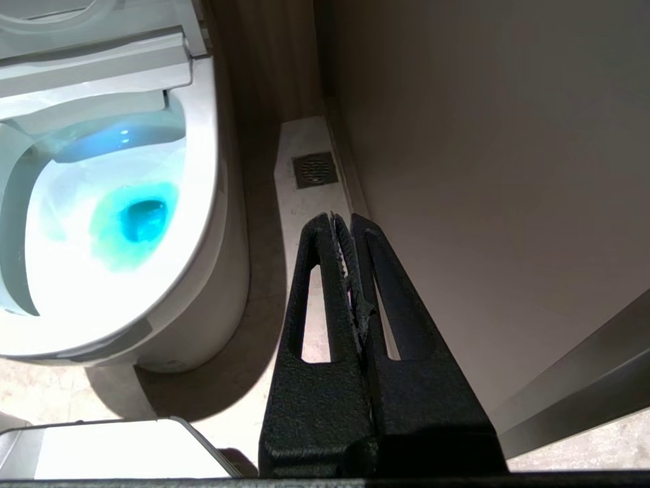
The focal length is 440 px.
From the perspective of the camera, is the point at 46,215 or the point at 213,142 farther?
the point at 46,215

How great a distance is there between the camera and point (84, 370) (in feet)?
2.761

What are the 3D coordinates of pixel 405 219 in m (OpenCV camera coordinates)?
(0.104, -0.033, 0.580)

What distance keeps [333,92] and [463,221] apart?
0.772 meters

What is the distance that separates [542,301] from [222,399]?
683mm

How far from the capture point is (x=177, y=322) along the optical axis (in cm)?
61.8

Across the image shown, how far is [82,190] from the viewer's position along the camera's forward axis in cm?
75.0

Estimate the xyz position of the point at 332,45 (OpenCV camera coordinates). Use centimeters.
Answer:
(1.4, -41.3, 91.3)

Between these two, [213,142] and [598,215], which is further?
[213,142]

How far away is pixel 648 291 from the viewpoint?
0.155 metres

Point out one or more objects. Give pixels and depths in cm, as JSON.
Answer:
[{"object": "wall", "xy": [516, 170], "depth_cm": 24.6}]

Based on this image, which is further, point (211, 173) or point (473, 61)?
point (211, 173)

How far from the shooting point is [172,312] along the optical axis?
51.9 cm

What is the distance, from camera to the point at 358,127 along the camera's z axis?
0.812 meters

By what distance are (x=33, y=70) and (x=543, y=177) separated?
712mm

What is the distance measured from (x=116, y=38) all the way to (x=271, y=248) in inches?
19.25

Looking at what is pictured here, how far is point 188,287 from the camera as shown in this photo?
520mm

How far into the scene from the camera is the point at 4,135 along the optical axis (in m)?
0.635
